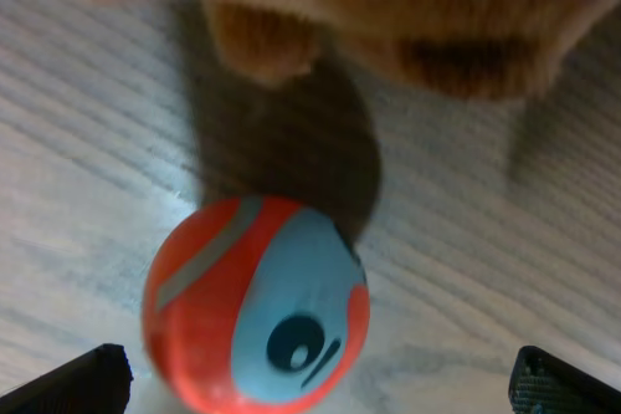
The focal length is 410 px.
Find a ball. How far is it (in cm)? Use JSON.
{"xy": [256, 300], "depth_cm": 8.0}
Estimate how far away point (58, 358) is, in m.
0.162
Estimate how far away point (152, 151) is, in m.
0.120
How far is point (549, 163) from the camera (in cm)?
11.9
